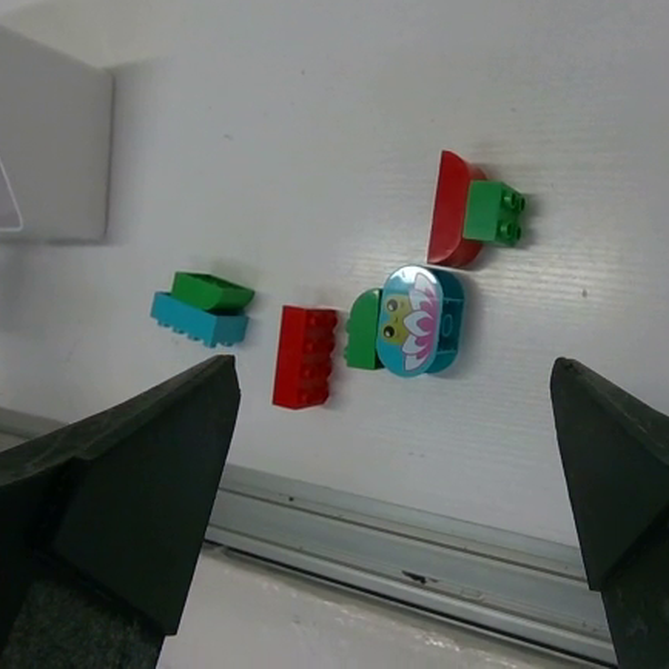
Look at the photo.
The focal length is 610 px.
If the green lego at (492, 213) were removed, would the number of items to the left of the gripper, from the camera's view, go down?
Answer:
no
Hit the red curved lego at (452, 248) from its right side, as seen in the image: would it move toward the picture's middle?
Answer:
yes
